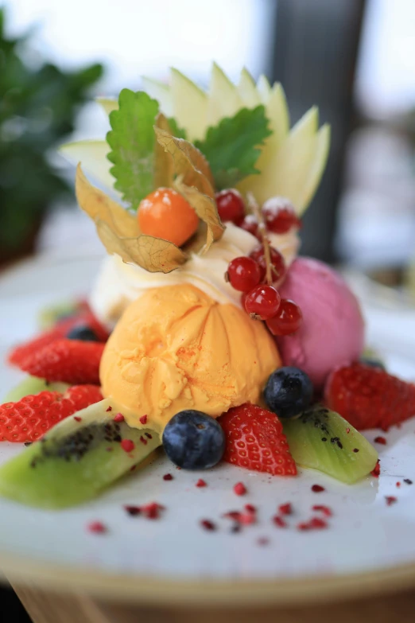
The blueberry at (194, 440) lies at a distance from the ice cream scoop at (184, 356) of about 2.7 cm.
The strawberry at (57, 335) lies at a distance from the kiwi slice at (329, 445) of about 11.4 cm.
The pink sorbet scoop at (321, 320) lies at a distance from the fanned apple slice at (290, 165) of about 5.5 cm.
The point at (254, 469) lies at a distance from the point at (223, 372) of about 2.9 cm.
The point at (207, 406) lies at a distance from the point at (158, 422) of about 1.4 cm.
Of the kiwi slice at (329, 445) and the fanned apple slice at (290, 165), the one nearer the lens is the kiwi slice.
